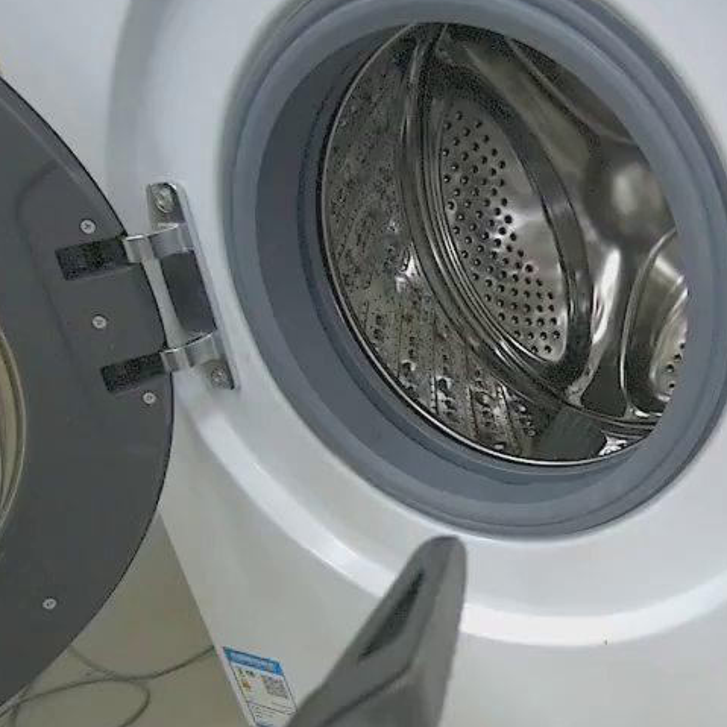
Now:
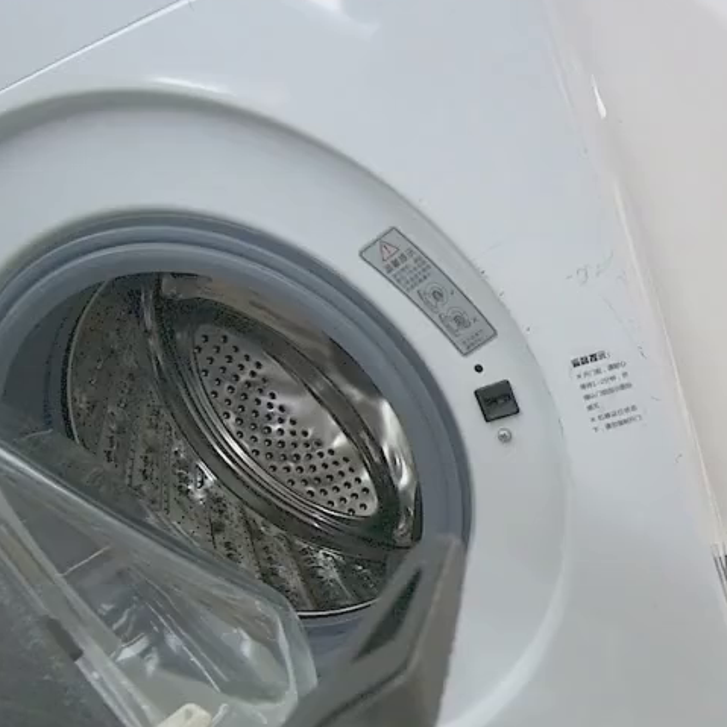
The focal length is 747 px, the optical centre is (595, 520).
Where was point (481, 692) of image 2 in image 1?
[642, 602]
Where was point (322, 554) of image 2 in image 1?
[494, 383]
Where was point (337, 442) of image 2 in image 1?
[549, 274]
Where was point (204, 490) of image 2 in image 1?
[405, 275]
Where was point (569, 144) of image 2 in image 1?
out of view
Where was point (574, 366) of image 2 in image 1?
out of view
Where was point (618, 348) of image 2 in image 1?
out of view
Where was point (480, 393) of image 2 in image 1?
out of view
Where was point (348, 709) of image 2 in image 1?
on the gripper
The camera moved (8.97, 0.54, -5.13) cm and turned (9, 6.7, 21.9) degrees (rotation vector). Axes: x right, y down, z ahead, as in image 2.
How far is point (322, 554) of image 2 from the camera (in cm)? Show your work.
In image 1: (494, 383)
Lens distortion: small
With the camera's turn undone = (494, 383) rotated by (-9, -6.7, -21.9) degrees = (384, 562)
Shift in x = 384 − 322 = 62 px
Pixels from centre = 384 − 595 = -211 px
Depth = (focal length × move right − pixels from centre × move ahead) ÷ shift = (747 × 8.97 − (-211) × (-5.13)) ÷ 62 = (6700.59 − 1082.43) ÷ 62 = 5618.16 ÷ 62 = 90.6 cm
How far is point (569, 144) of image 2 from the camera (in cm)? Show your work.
In image 1: out of view, so can't triangulate
Depth ≈ 37.1 cm
